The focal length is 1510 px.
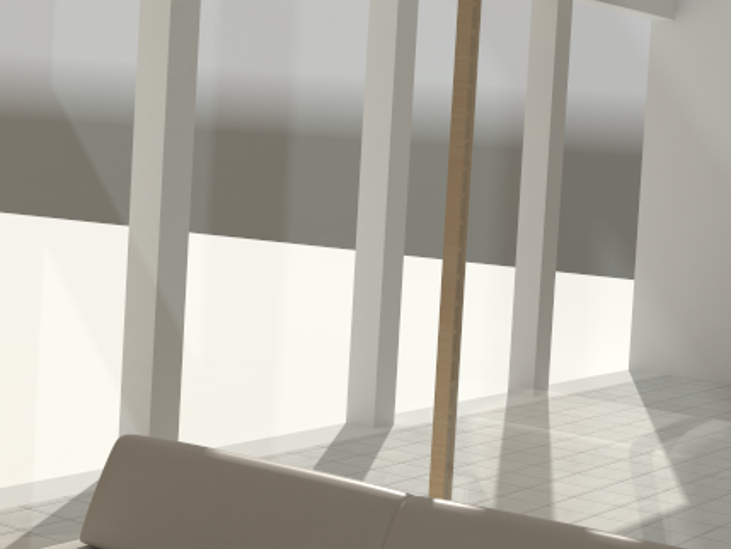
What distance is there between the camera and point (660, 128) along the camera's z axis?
3745mm

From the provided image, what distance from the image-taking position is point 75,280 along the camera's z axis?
5.06 meters

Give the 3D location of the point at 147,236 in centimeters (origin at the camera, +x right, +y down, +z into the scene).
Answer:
(-69, -12, 485)

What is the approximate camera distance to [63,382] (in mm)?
5105

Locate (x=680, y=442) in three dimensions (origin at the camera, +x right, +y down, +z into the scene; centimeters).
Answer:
(78, 42, 374)

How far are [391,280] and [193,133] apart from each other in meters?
0.87

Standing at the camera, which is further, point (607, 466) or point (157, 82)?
point (157, 82)

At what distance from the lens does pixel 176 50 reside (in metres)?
4.75

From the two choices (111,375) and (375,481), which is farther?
(111,375)

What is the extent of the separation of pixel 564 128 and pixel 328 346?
1009 mm

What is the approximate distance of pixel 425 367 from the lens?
4227mm

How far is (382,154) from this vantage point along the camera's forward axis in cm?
429

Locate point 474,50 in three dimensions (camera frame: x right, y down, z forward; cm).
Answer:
(30, -61, 407)

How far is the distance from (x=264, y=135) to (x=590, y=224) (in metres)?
1.15

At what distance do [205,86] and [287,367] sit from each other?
911 millimetres

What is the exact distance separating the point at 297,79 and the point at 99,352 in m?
1.19

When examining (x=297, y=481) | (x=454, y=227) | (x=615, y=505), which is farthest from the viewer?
(x=454, y=227)

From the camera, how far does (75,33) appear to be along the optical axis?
5.02 metres

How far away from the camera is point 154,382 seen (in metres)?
4.86

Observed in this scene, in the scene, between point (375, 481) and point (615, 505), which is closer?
point (615, 505)

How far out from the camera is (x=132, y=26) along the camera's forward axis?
16.0 ft

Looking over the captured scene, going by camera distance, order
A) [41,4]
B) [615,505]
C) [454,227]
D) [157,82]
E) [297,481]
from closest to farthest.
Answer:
1. [297,481]
2. [615,505]
3. [454,227]
4. [157,82]
5. [41,4]

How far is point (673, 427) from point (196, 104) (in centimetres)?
185
